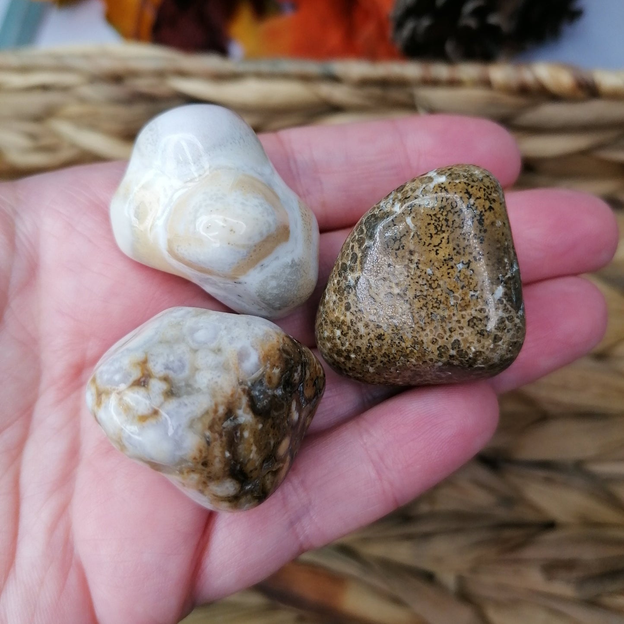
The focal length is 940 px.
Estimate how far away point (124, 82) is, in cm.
18.1
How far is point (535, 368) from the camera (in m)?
0.148
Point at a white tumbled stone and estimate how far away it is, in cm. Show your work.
Pixel: (215, 213)
Opposite edges: (140, 132), (303, 301)
Apparent size = √((303 − 140)² + (301 − 132)²) = 235 px
Physical size ≈ 3.5 cm
Depth = focal length × physical size / apparent size = 940 × 3.5 / 235 = 14.0 cm
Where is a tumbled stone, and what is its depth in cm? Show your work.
Pixel: (208, 401)
Opposite edges: (92, 377), (308, 426)
Apparent size = √((308 − 92)² + (426 − 377)²) = 221 px
Physical size ≈ 3.0 cm
Depth = focal length × physical size / apparent size = 940 × 3.0 / 221 = 12.8 cm
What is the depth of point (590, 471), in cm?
16.8
